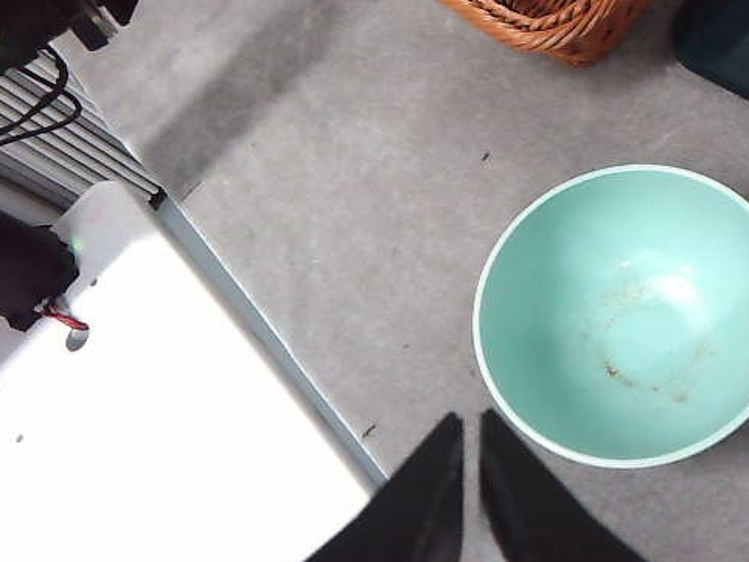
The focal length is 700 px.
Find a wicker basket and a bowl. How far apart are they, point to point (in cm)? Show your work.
Wicker basket: at (571, 16), depth: about 31.8 cm
Bowl: at (636, 308), depth: about 31.6 cm
Difference across the image: about 13.6 cm
Depth difference = 31.8 - 31.6 = 0.2 cm
Straight-line distance = sqrt(difference across the image^2 + depth difference^2) = sqrt(13.6^2 + 0.2^2) = 13.6 cm
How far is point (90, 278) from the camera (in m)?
0.47
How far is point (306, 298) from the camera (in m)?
0.39
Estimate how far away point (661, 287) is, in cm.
31.4
